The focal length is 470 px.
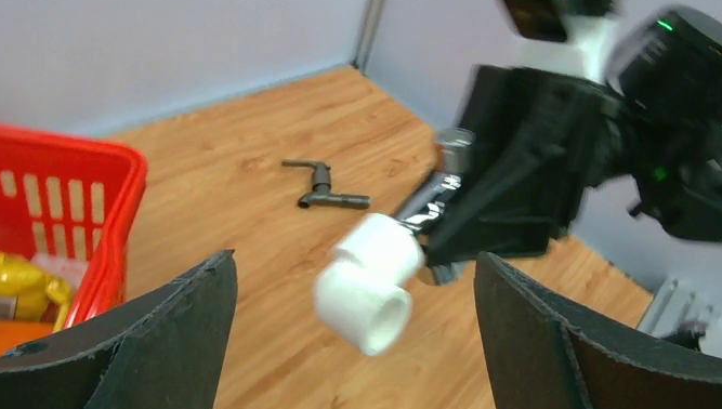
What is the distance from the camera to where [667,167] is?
0.974 ft

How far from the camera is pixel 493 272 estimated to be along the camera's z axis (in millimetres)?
129

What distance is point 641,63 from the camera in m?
0.283

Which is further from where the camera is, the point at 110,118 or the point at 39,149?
the point at 110,118

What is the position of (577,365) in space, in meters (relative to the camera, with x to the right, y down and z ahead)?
(0.037, 0.028, 0.080)

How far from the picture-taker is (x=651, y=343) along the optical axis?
3.20 inches

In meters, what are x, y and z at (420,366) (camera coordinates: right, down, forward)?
(0.070, 0.190, 0.548)

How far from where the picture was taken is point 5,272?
1.111 ft

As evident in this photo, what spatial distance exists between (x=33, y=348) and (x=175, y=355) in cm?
2.9

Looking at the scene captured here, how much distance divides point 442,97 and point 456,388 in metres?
0.588

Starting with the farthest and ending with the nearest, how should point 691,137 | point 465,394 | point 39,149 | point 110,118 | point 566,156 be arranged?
point 110,118 → point 465,394 → point 39,149 → point 691,137 → point 566,156

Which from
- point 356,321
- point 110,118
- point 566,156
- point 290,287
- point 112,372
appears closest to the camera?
point 112,372

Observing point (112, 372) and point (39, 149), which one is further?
point (39, 149)

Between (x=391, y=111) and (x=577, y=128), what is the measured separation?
0.679m

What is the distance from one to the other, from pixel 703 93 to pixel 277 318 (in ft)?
1.475

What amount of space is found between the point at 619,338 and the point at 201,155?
2.244 feet

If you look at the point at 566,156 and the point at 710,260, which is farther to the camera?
the point at 710,260

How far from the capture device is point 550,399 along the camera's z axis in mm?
90

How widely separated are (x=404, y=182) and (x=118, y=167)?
0.500m

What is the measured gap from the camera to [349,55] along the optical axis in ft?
3.357

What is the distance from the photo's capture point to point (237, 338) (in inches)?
20.29

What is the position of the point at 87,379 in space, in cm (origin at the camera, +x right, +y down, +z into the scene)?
(-3.9, 2.5, 6.6)

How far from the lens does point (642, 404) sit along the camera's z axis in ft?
0.203
